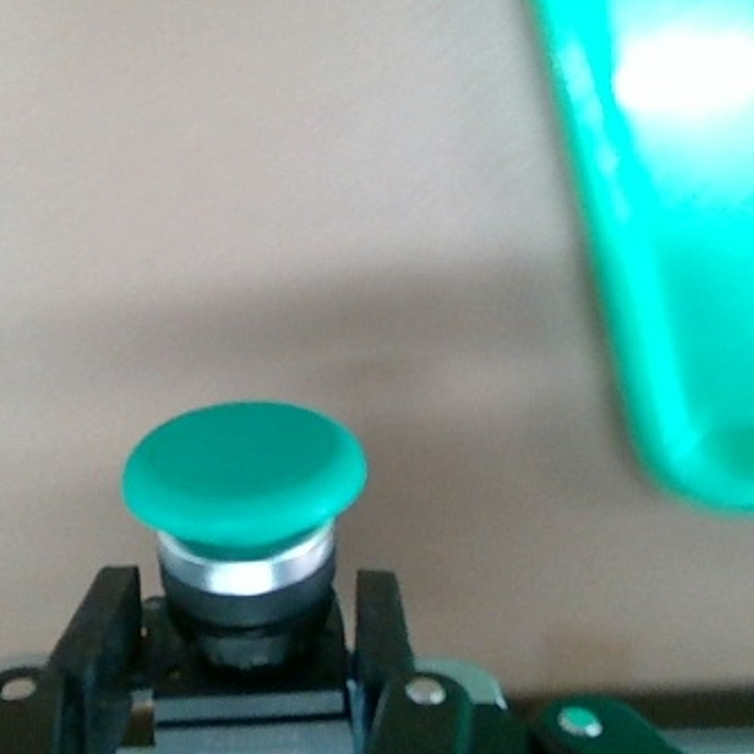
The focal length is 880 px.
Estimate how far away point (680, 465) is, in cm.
25.3
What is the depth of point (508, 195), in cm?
27.7
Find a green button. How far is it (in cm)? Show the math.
Location: (241, 481)
Opposite edges: (123, 480), (363, 480)
Span in pixels = 363 − 123 = 240 px
Real span ≈ 3.9 cm
Distance = focal length × real span ÷ span in pixels = 880 × 3.9 ÷ 240 = 14.3 cm
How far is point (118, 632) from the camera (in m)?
0.142
